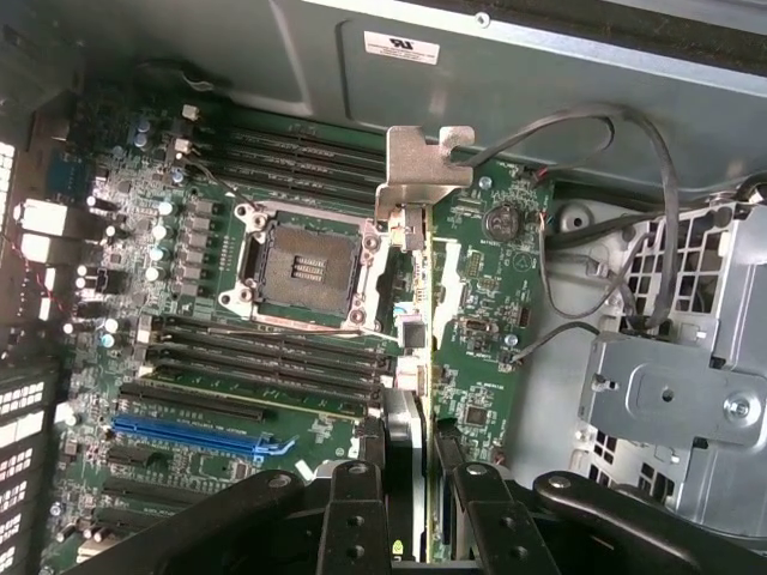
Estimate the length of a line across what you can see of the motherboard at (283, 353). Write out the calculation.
Actual size ≈ 28.5 cm
Endpoints: (64, 328), (521, 382)
Size in the image = √((521 - 64)² + (382 - 328)²) = 460 px
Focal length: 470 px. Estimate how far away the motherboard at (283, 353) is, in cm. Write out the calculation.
Depth = focal length × actual size / size in the image = 470 × 28.5 / 460 = 29.1 cm
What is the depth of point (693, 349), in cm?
22.2
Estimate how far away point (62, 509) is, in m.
0.297
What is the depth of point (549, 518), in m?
0.096
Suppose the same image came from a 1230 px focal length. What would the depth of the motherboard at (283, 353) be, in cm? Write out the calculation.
Depth = focal length × actual size / size in the image = 1230 × 28.5 / 460 = 76.2 cm
